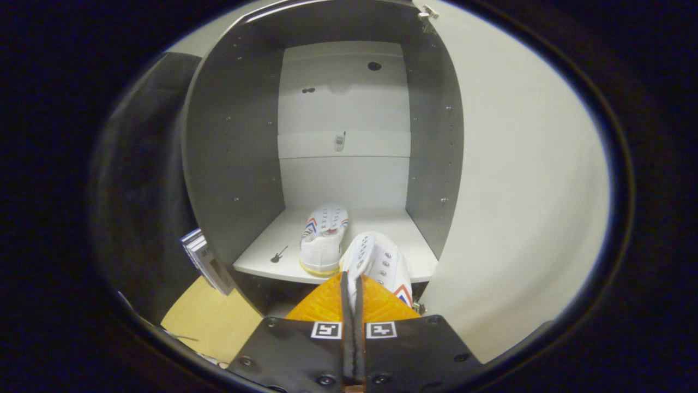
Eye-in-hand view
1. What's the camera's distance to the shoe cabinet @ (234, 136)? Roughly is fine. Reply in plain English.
Depth: 24 centimeters.
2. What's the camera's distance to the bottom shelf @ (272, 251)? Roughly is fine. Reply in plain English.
Depth: 28 centimeters.
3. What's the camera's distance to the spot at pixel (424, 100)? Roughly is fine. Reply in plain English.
Depth: 27 centimeters.
